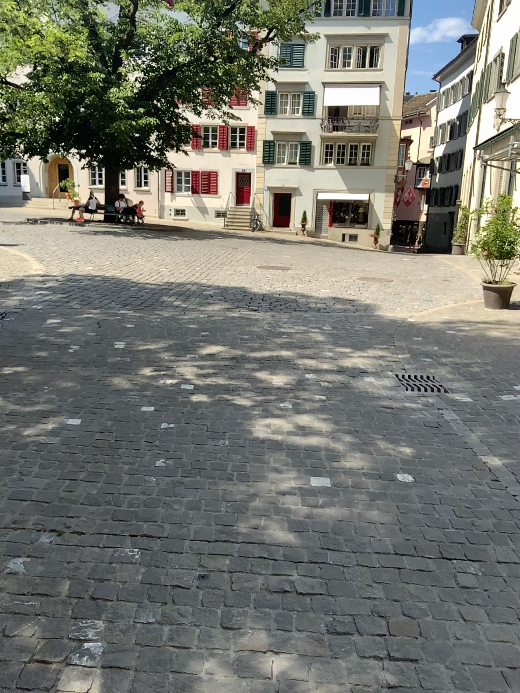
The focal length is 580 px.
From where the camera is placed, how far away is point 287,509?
2764mm

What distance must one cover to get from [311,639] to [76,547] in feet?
3.36

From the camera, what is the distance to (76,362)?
16.0 feet

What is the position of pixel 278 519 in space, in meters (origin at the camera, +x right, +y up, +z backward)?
(0.08, -0.81, -2.66)

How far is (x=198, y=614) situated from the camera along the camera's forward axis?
2.00m

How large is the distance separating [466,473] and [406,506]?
0.61 metres

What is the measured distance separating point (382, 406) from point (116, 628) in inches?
114

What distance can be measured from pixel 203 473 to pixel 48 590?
3.66ft

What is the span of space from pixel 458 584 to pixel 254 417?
1.97 metres

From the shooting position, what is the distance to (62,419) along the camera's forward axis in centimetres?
367

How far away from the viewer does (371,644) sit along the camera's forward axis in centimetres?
191

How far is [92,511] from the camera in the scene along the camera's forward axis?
2.62 m

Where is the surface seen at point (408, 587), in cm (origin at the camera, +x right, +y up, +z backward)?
(57, -93, -222)

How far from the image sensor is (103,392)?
4.23 meters

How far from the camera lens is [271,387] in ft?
15.4

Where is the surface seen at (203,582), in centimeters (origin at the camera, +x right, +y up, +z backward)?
(-22, -90, -218)

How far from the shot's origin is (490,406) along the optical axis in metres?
4.47

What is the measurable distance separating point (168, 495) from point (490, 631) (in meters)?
1.51
